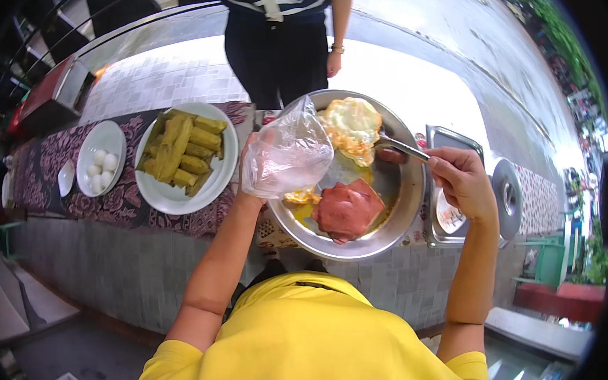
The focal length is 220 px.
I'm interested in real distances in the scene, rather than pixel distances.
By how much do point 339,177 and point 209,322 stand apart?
39.8cm

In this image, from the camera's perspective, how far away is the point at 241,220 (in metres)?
0.302

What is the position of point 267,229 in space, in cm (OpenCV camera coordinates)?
(-8.0, 8.6, 45.7)

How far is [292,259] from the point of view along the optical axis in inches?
48.54

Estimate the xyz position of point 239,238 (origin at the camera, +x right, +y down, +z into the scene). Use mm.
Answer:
(-94, 70, 301)

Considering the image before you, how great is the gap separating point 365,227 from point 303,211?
14.7 centimetres

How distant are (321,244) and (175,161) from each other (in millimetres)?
356

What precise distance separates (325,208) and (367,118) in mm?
235

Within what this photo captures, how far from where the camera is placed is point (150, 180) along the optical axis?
0.411 metres

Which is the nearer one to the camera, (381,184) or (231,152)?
(231,152)

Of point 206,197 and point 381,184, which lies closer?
point 206,197

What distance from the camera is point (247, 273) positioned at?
1180 millimetres

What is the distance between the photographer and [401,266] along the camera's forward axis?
1357mm

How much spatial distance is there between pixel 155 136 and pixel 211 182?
0.182 meters

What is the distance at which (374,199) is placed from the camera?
0.496m

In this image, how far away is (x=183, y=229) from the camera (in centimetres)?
42.8

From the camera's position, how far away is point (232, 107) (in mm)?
466

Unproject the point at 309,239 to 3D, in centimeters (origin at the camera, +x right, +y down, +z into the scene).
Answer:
(1.2, 10.7, 46.2)

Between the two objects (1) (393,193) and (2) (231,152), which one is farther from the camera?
(1) (393,193)

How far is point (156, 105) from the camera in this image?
4.259 ft

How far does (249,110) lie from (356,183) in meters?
0.307
